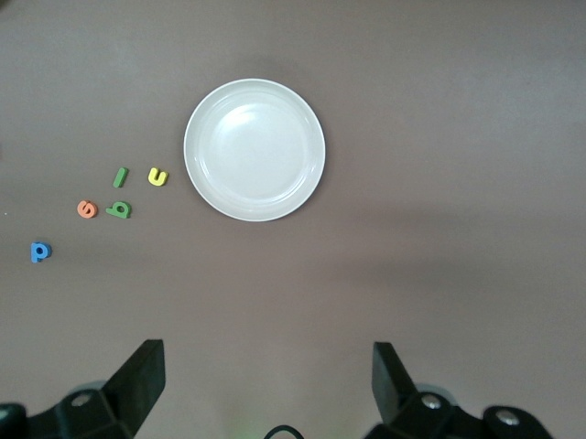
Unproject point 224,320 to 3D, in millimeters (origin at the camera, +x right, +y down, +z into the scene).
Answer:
(-118, 166, 590)

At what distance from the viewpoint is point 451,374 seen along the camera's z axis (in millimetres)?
618

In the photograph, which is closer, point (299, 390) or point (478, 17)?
point (478, 17)

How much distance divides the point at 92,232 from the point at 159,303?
0.153 m

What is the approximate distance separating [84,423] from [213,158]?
0.451 meters

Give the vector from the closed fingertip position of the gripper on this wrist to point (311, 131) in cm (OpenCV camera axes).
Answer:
(3.4, -18.6, 33.6)

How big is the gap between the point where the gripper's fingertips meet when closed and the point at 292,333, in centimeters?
45.2

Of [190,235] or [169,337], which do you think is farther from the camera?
[169,337]

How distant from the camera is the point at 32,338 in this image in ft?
1.959

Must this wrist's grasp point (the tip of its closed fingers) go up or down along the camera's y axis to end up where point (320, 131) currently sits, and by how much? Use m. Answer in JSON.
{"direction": "up", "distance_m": 0.184}

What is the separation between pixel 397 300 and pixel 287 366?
8.73 inches

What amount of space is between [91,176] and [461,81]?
55.9 cm

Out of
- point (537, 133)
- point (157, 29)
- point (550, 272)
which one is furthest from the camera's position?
point (550, 272)

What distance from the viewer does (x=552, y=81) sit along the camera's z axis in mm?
501

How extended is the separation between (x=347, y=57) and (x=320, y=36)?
47mm

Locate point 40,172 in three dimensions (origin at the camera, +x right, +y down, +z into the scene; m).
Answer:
(-0.382, -0.073, 0.526)

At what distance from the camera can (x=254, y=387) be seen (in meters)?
0.623

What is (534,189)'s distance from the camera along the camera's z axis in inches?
21.23

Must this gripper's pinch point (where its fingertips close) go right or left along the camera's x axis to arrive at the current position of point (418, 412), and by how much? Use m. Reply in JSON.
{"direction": "right", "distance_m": 0.046}

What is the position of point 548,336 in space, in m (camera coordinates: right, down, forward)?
(0.432, 0.197, 0.600)

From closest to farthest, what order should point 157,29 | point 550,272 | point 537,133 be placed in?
point 157,29, point 537,133, point 550,272

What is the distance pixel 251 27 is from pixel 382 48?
0.598ft

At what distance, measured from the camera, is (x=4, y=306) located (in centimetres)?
58.1

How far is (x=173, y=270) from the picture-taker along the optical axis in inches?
22.35

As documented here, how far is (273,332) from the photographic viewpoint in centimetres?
59.6

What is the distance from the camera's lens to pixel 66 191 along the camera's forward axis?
534mm

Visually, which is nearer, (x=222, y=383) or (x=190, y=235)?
(x=190, y=235)
